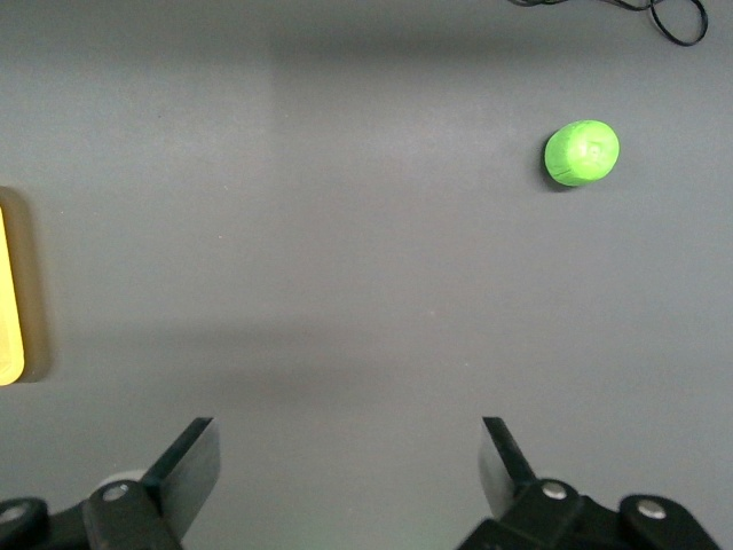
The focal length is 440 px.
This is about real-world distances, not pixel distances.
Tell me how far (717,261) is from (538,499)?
633mm

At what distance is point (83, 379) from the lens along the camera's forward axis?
1.992 feet

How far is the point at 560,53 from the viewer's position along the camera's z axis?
0.53m

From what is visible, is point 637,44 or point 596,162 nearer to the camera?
point 596,162

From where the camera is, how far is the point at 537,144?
549 millimetres

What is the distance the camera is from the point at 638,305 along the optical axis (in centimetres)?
58.4

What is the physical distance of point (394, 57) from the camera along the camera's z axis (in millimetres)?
531

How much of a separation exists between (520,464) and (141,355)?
1.966 ft

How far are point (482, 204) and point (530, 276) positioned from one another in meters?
0.12

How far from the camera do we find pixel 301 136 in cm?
54.7

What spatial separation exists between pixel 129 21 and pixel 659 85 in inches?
25.40

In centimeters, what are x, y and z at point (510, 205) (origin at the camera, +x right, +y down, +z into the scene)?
(17.9, -9.0, 56.2)

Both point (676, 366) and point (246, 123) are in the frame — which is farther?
point (676, 366)

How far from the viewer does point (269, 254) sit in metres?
0.57

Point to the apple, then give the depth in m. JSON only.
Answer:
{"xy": [582, 152], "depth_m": 0.487}

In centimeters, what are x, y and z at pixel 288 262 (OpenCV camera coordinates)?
(-10.6, -1.8, 57.6)

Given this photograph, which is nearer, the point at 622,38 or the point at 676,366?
the point at 622,38

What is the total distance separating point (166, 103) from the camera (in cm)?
54.1
